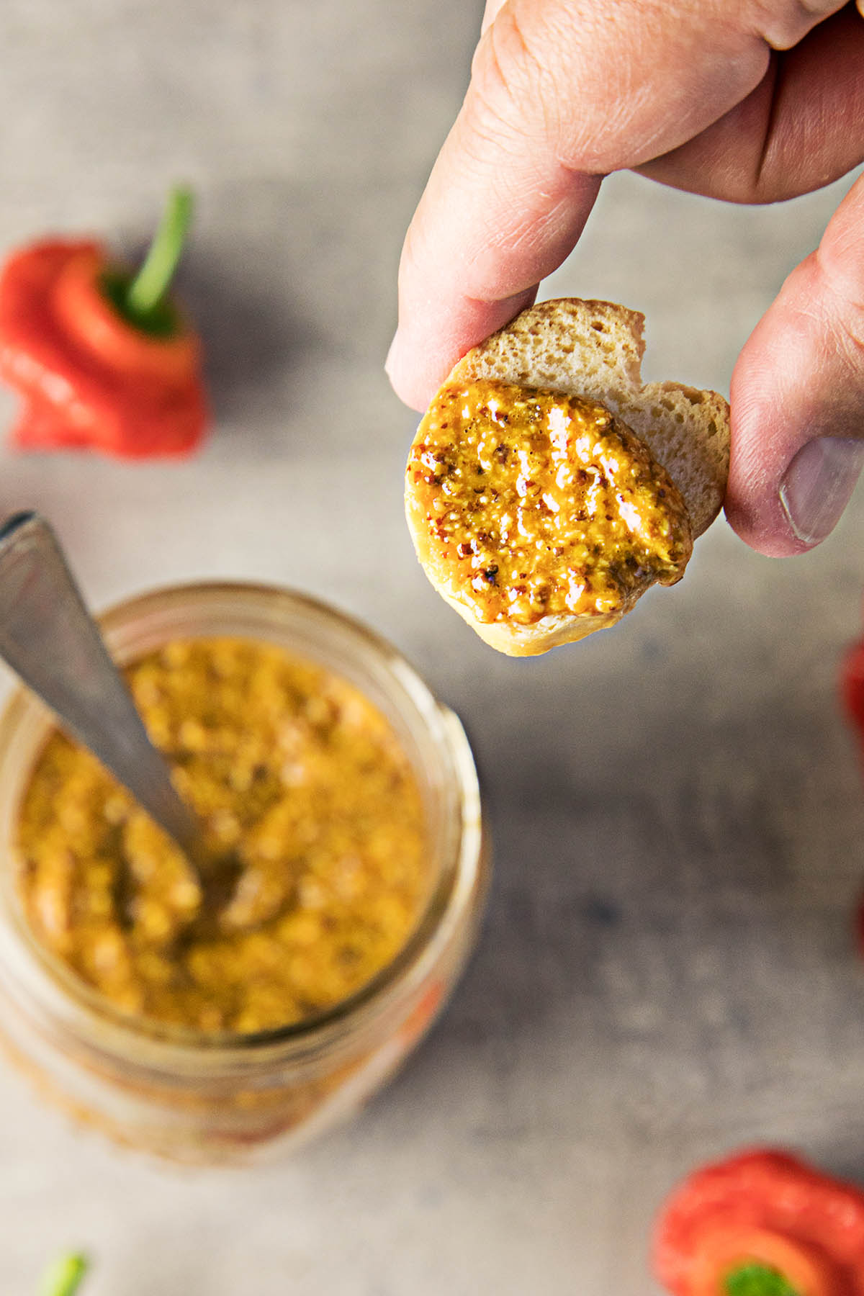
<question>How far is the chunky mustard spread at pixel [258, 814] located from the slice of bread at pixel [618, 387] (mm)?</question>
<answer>They're about 91 mm apart.</answer>
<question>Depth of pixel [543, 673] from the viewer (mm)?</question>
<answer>It's 308 mm away.</answer>
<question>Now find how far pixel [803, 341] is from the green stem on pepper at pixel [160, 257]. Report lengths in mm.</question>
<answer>That's roughly 120 mm.</answer>
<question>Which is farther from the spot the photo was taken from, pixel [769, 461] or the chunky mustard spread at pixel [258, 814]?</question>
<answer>The chunky mustard spread at pixel [258, 814] is more distant.</answer>
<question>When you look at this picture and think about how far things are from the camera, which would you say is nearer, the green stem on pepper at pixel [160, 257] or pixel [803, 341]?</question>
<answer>The nearer one is pixel [803, 341].</answer>
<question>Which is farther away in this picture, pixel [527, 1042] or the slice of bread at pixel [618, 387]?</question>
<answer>Pixel [527, 1042].</answer>
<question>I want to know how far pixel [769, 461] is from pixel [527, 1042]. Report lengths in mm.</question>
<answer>119 mm</answer>
